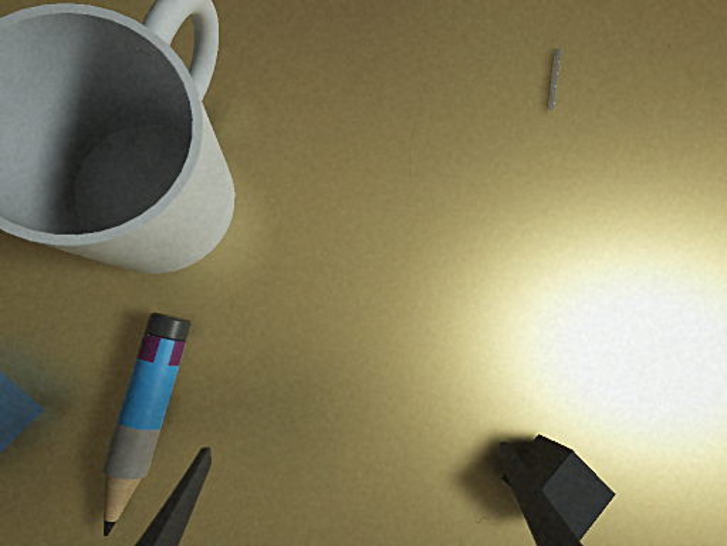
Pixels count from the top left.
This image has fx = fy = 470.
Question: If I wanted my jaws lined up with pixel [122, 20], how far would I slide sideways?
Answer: 71 millimeters left.

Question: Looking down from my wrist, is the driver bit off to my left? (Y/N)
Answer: N.

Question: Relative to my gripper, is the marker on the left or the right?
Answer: Left.

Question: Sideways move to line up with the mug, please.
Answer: 113 millimeters left.

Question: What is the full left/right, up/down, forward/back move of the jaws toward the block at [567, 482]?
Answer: 95 millimeters right, then 55 millimeters down, then 54 millimeters forward.

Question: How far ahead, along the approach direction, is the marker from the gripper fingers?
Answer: Approx. 53 millimeters.

